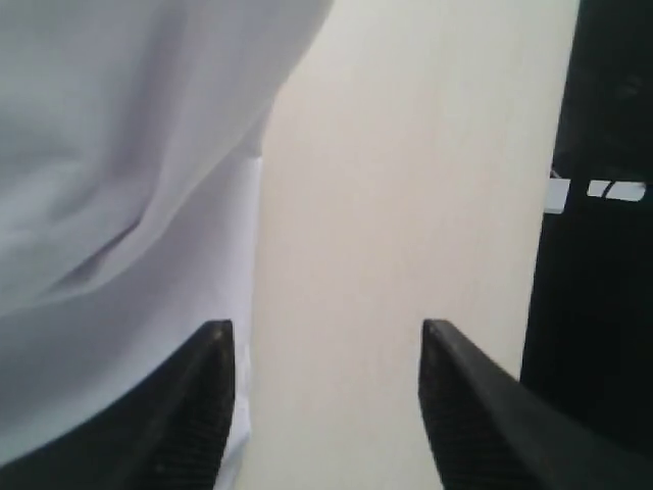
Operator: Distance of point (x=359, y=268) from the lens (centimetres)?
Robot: 24.4
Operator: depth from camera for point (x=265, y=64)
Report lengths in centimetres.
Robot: 23.7
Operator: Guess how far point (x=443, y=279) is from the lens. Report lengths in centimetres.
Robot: 25.4
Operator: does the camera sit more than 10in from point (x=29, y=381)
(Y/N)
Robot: N
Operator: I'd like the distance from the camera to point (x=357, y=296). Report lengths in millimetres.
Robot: 242
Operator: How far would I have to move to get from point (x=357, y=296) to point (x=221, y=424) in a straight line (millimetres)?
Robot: 142
